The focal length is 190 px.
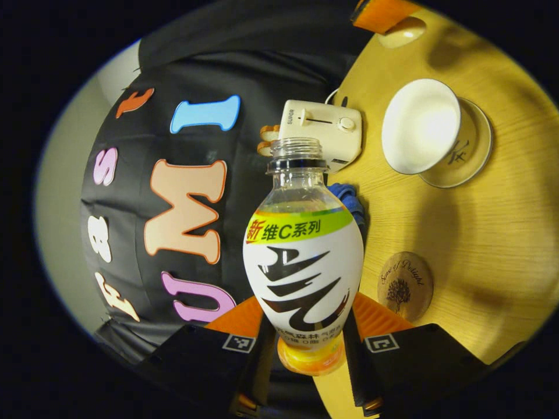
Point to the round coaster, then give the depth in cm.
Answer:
[405,286], 17.4 cm

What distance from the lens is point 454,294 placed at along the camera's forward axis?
97 mm

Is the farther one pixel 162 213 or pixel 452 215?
pixel 162 213

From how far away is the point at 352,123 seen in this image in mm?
336

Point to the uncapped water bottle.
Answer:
(304,255)

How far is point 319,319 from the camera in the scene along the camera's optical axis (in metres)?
0.08

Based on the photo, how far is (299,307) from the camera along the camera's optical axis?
77mm

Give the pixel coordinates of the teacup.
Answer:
(421, 127)

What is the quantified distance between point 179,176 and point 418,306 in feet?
2.62

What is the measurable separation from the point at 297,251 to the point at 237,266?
26.40 inches

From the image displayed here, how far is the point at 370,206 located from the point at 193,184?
0.61 meters

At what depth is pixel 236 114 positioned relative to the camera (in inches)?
24.92

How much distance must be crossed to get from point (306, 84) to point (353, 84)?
0.29 metres

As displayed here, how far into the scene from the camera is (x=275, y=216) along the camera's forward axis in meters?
0.09

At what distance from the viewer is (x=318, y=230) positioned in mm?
78

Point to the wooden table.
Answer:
(508, 244)

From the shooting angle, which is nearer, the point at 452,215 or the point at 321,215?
the point at 321,215

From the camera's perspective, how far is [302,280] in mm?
74

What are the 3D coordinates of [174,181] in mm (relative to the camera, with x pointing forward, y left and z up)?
(646, 419, 125)

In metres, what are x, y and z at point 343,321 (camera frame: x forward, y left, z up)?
(0.086, -0.034, -0.075)

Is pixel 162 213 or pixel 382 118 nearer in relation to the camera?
pixel 382 118
